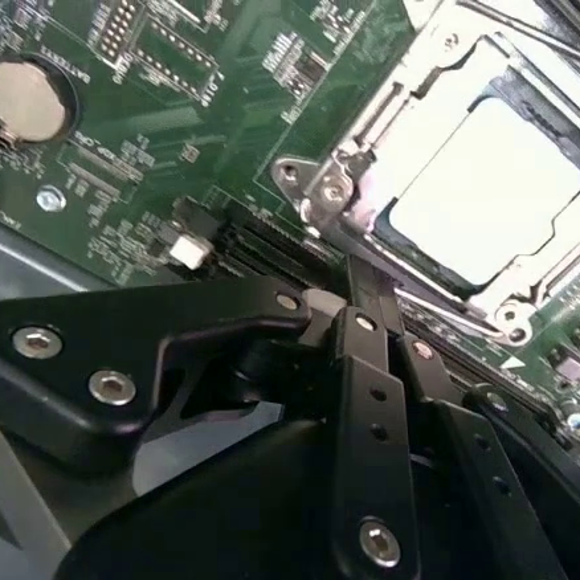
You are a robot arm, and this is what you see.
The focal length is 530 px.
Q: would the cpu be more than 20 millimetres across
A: Yes.
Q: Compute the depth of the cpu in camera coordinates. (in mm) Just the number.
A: 144
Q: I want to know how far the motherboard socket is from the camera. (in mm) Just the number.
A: 145
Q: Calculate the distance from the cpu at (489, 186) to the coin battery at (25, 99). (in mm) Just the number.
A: 124
